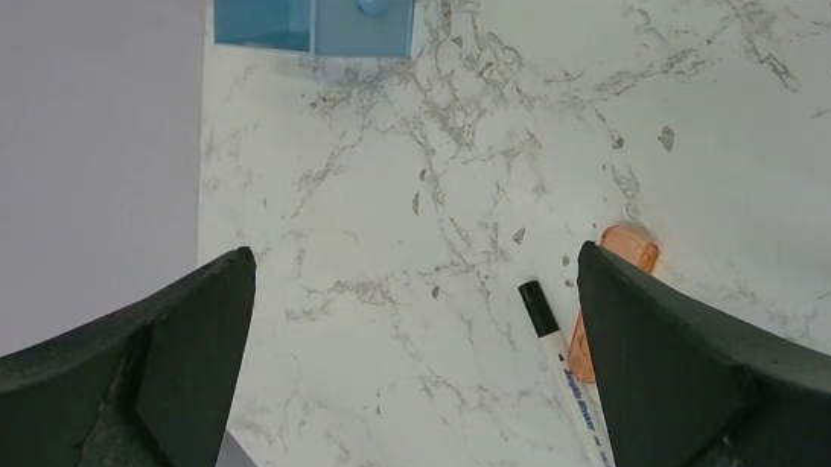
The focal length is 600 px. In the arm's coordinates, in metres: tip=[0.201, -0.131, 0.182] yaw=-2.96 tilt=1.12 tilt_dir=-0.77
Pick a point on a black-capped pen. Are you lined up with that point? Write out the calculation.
Black-capped pen: at (568, 379)
Where the gripper would land if lowered vertically: (723, 207)
Error right in the image ≈ -0.075 m
Error up in the image ≈ -0.097 m
Image right, in the arm's axes = (cos(yaw), sin(yaw)) = (cos(-2.96), sin(-2.96)) = (-0.984, -0.181)
Image up, in the arm's axes = (-sin(yaw), cos(yaw)) = (0.181, -0.984)
Move = error right × image right + error up × image up = -0.075 × (-0.984, -0.181) + (-0.097) × (0.181, -0.984) = (0.056, 0.109) m
Target = tip + move = (0.201, -0.131) + (0.056, 0.109) = (0.257, -0.022) m
Distance to move = √(0.056² + 0.109²) = 0.123 m
Lined up (within 0.02 m)? 0.123 ≥ 0.02, so no
